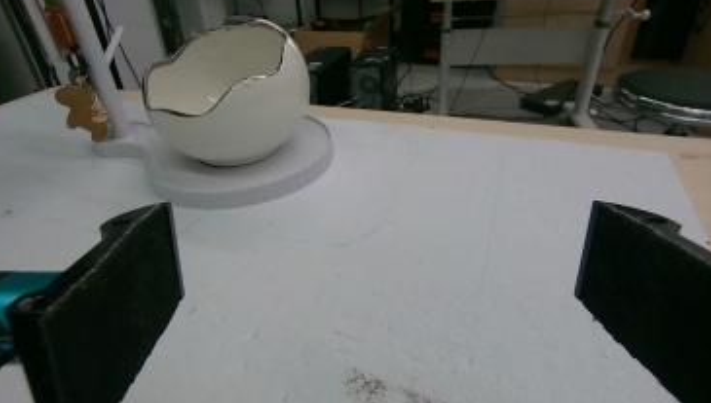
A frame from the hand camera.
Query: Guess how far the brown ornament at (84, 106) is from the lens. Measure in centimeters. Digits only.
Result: 38.8
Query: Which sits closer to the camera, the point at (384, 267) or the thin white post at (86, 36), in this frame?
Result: point at (384, 267)
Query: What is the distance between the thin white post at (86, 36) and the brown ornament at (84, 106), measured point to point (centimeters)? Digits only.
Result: 6.5
